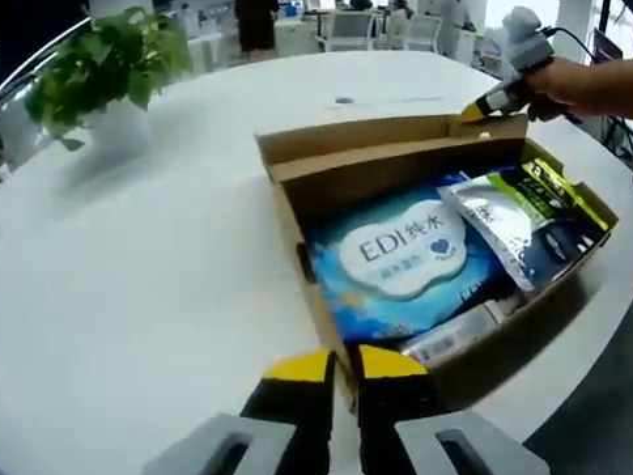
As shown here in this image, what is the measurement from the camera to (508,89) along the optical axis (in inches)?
9.65

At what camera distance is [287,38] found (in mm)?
2351

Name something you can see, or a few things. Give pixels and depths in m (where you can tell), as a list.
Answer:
- small tube (461,331): 0.168 m
- box (310,262)
- soft blue wipes pack (394,257): 0.206 m
- silver-green pouch (522,217): 0.183 m
- bench (114,281): 0.254 m

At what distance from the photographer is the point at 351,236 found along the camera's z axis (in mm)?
226

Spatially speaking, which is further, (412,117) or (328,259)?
(412,117)

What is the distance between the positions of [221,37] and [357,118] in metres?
2.954

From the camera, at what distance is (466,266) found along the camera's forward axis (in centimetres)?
19.2

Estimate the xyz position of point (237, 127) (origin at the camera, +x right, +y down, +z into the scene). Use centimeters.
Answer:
(-15.1, -20.1, 47.0)

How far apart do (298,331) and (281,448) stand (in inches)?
6.48

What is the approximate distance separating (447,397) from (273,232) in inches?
8.85

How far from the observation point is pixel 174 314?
0.228 m

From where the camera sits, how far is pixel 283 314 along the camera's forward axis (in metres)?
0.225

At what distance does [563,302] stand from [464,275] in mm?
142

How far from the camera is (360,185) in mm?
225

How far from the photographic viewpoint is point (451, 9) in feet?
7.338

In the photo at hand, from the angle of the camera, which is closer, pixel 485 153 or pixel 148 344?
pixel 148 344

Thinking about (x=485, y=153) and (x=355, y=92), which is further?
(x=355, y=92)

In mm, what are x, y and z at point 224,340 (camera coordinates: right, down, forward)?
(-78, 86, 210)
